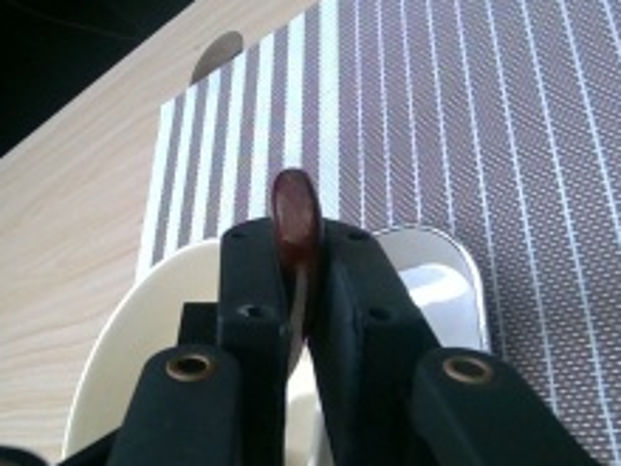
Seen from the camera, which is farther off, the brown fork handle seen at x=294, y=210 or the bowl seen at x=105, y=371? Answer in a sentence.
The bowl is the farther one.
Find which of the point at x=80, y=4 and the point at x=345, y=97 lies farther from the camera. Answer in a sentence.
The point at x=80, y=4 is the more distant one.
The point at x=111, y=7 vs the point at x=348, y=193: how much deeper into the scene is the first, in meters? Answer in a sentence.
The gap is 1.270 meters.
how far the bowl seen at x=105, y=371 from the brown fork handle seen at x=294, y=210
(in meters) Tell me briefly.
approx 0.157 meters
Which of the two, the point at x=430, y=12 or the point at x=134, y=21, is further from the camera? Answer in a sentence.
The point at x=134, y=21 is more distant.
What is the distance between the camera and the point at x=21, y=72, in meters? Tell me briefly.
Looks like 1.503 meters.
So how far is the point at x=111, y=7 from the point at x=430, y=12, in meters? Answer in a sentence.
The distance is about 1.471 meters.
Quick check: how far is the point at x=134, y=21 from the point at x=345, y=97, in meters? Tell me briefly.
1.474 meters
